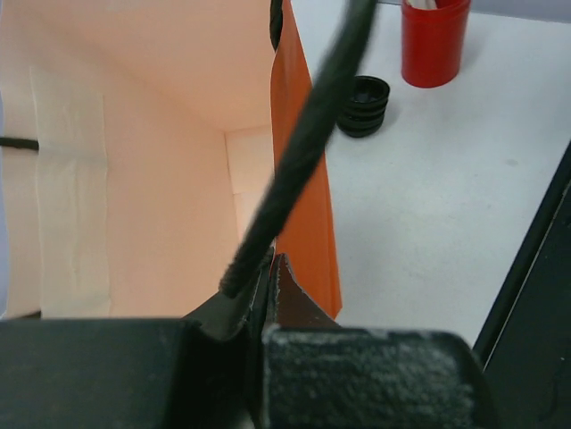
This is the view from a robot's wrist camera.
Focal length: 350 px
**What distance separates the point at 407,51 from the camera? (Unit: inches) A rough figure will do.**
24 inches

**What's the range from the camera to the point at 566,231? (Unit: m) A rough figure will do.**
0.47 meters

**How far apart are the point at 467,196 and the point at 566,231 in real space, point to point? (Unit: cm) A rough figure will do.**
13 centimeters

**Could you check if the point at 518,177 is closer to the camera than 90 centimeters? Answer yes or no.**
yes

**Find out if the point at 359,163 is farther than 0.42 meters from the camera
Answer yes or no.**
yes

